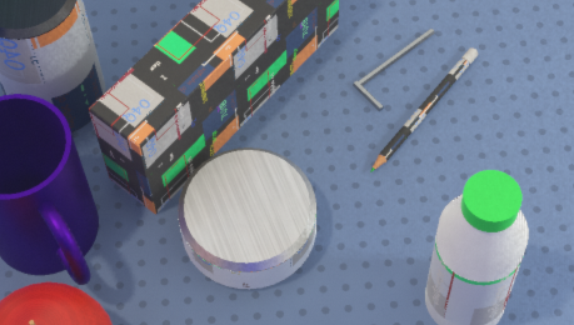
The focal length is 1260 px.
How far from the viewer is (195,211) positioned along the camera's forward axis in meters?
0.765

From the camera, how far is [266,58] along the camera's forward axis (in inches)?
31.53

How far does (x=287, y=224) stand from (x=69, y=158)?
139mm

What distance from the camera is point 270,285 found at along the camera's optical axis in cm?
77.4

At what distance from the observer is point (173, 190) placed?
0.803m

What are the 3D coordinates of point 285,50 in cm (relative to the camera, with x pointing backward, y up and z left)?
(-81.9, 7.3, 0.1)

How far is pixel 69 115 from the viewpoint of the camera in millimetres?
812

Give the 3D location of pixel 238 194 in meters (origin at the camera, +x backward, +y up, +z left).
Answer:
(-0.770, -0.020, 0.030)

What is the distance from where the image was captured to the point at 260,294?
77.6cm

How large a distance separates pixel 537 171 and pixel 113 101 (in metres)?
0.276

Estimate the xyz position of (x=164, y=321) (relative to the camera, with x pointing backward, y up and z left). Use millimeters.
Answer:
(-769, -97, 75)

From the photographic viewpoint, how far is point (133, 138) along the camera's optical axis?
0.727 metres

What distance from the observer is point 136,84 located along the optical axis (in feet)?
2.444

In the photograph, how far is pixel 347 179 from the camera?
0.813 metres
